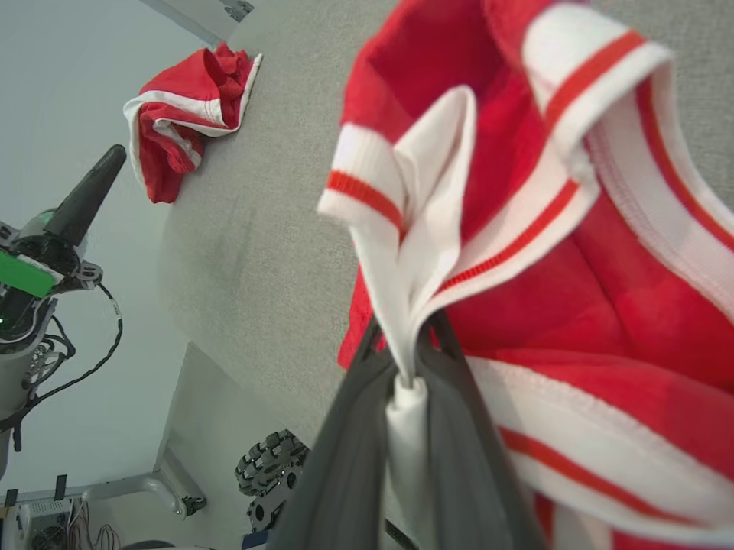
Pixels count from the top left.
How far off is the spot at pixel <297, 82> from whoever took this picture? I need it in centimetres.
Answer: Approx. 36.9 cm
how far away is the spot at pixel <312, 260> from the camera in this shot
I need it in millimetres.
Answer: Approx. 306 mm
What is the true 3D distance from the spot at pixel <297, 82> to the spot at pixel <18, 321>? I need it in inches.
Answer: Approx. 11.5 in
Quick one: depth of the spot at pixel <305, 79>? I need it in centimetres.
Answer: Approx. 35.9 cm
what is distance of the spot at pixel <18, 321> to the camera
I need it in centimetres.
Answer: Approx. 25.5 cm
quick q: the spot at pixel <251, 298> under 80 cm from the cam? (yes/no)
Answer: Yes
